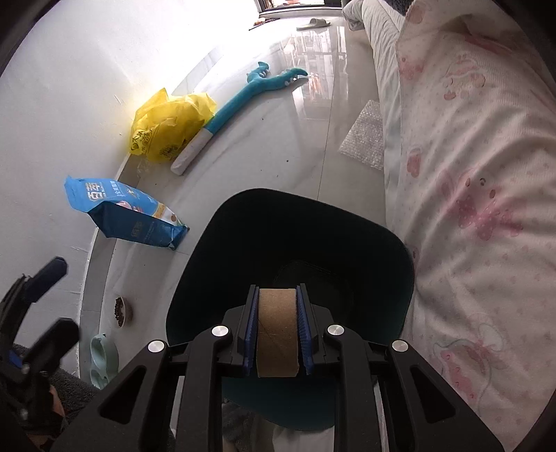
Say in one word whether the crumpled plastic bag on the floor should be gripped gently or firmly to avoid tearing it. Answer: Gently
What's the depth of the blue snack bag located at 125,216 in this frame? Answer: 15.1 inches
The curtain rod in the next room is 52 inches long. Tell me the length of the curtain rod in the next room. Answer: The curtain rod is 52 inches long.
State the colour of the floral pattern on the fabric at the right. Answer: Pink or red
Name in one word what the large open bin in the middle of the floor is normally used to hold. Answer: Trash
